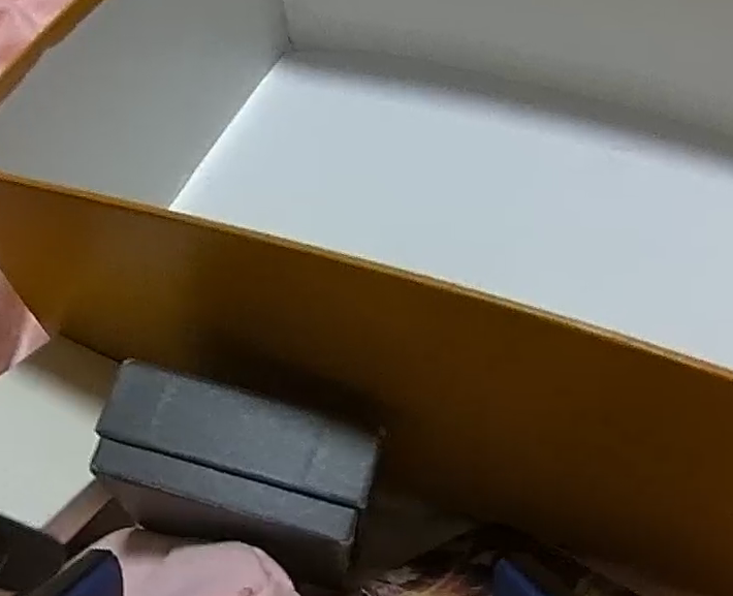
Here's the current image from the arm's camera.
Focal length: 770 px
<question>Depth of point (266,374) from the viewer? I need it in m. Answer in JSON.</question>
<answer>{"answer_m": 0.213}</answer>
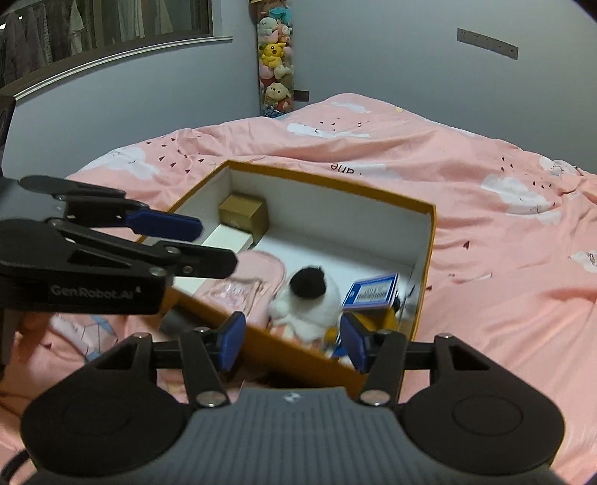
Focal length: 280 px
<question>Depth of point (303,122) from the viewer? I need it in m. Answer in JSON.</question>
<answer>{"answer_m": 0.787}</answer>
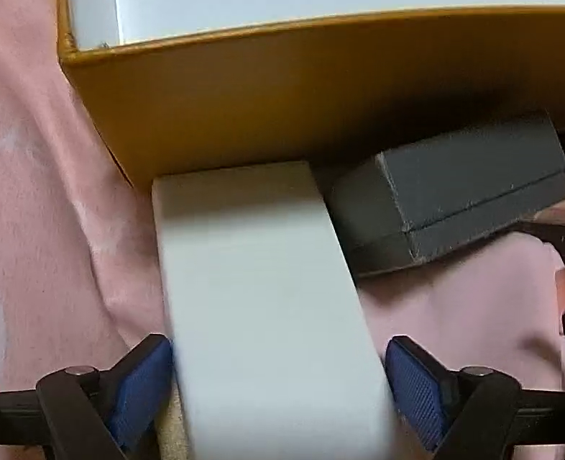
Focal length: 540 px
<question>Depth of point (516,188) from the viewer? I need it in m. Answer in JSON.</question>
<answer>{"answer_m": 0.162}</answer>
